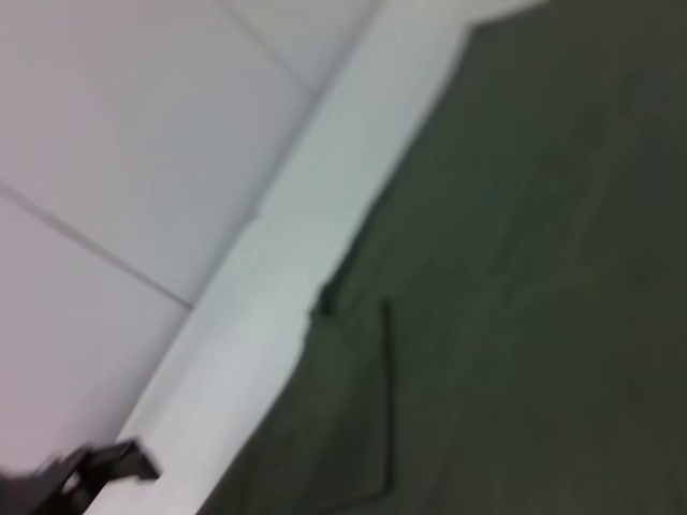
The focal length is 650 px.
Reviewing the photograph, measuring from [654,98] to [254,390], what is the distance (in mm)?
450

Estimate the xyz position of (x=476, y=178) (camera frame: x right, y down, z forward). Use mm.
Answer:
(115, -74, 593)

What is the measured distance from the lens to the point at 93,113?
0.85m

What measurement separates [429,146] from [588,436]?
0.40 metres

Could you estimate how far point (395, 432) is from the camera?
480 millimetres

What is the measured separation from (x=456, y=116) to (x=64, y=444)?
640 mm

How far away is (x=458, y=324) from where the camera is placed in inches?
19.51

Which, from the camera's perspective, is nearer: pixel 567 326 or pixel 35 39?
pixel 567 326

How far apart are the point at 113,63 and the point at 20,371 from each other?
1.345ft

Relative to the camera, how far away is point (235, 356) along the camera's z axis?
2.437 feet

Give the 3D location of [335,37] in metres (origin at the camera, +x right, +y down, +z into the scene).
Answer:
(-0.023, -0.357, 1.048)

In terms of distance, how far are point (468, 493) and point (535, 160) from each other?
0.921 feet

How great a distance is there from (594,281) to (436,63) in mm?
459

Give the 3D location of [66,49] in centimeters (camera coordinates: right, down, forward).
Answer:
(-35.7, -26.4, 82.6)

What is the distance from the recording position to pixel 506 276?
0.49m

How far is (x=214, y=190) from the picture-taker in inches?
37.25

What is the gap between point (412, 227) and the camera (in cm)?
62.1

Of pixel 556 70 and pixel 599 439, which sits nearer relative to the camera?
pixel 599 439

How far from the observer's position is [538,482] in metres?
0.37

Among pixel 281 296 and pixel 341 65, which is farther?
pixel 341 65

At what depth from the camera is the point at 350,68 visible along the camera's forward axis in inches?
40.28

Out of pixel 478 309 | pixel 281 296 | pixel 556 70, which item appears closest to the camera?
pixel 478 309

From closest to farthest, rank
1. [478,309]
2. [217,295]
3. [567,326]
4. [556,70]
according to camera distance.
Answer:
1. [567,326]
2. [478,309]
3. [556,70]
4. [217,295]
